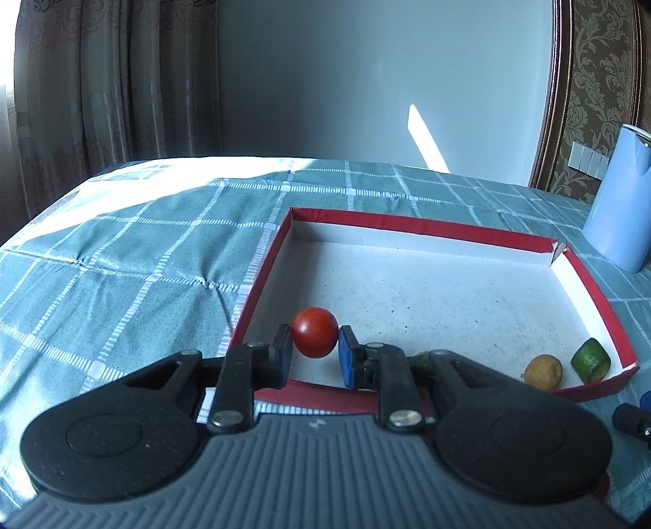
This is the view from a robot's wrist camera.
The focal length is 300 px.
Query: Report the depth value at the brown fruit at (543, 372). In cm, please.
Result: 14.7
Query: how far the brown fruit at (543, 372) from the spot at (215, 32)
In cm, please.
Result: 134.8
Query: Could you tell me how far apart the tray at (423, 227) and the red tomato at (315, 332) really are (cm)?
Result: 19.3
Query: How far off is the tray at (423, 227) from whoever took this picture (cm)?
Result: 28.6
